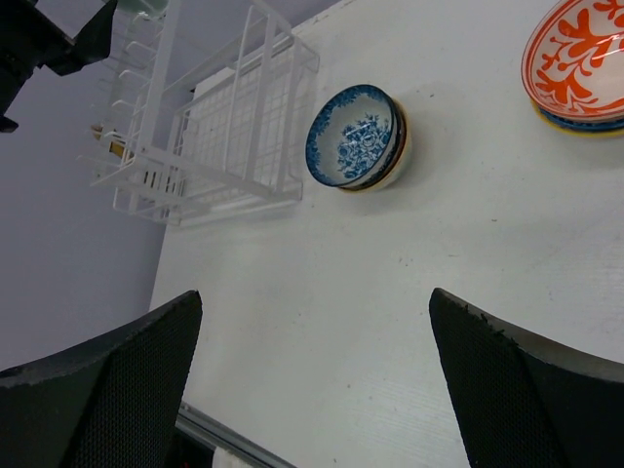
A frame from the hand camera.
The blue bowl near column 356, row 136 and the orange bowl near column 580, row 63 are twenty-three centimetres apart.
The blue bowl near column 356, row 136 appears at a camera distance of forty-seven centimetres.
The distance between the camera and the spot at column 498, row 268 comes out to thirty-six centimetres.
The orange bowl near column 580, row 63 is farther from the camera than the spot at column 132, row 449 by twenty-two centimetres.
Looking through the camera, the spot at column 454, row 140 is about forty-two centimetres away.
